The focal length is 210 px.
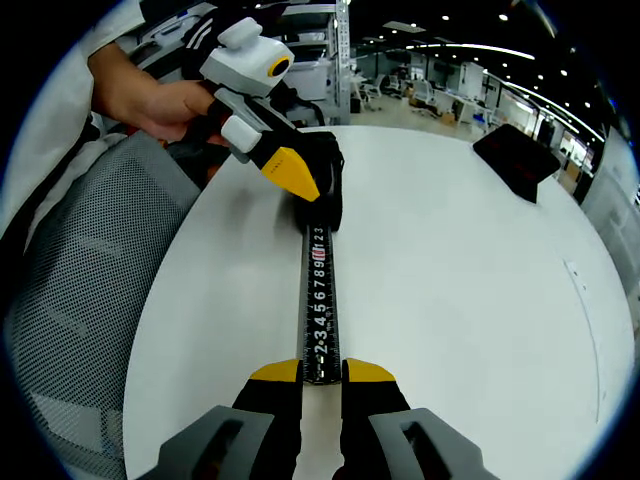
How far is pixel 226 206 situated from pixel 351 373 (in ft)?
0.853

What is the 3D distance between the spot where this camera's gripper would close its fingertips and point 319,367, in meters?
0.017

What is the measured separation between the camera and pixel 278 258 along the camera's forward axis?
202 millimetres

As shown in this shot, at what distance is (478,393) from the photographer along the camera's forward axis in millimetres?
105

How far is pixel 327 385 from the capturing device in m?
0.124

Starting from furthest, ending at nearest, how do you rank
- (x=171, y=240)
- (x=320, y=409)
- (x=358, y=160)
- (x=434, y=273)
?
1. (x=358, y=160)
2. (x=171, y=240)
3. (x=434, y=273)
4. (x=320, y=409)

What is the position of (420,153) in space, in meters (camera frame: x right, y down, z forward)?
(0.191, -0.199, 0.352)

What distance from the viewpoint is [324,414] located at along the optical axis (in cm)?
11.0

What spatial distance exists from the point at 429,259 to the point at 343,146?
287mm

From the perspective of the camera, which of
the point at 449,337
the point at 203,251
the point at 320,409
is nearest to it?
the point at 320,409

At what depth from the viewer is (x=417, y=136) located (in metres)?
0.423

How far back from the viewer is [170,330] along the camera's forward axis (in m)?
0.150

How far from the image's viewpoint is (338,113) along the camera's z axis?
891 mm

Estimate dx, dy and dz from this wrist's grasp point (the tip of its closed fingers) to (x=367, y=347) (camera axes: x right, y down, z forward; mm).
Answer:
(28, 7, 18)

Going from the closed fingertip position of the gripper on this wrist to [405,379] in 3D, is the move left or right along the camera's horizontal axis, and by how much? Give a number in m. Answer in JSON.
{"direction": "right", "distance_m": 0.055}

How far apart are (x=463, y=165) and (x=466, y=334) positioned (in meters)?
0.349

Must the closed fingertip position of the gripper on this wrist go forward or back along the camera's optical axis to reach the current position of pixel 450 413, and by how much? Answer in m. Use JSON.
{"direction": "back", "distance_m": 0.025}

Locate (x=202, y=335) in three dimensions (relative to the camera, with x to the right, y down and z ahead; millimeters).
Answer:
(-103, 69, 150)

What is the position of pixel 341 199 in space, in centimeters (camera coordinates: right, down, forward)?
(1.8, -5.5, 20.7)

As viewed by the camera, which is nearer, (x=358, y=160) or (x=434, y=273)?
(x=434, y=273)

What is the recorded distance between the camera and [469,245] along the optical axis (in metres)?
0.199

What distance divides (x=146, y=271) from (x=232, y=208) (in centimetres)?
14.7

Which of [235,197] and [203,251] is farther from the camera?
[235,197]

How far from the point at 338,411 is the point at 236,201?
0.270 meters

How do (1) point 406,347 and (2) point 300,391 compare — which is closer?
(2) point 300,391

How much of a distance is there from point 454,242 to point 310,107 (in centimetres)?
104.4

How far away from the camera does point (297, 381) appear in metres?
0.080
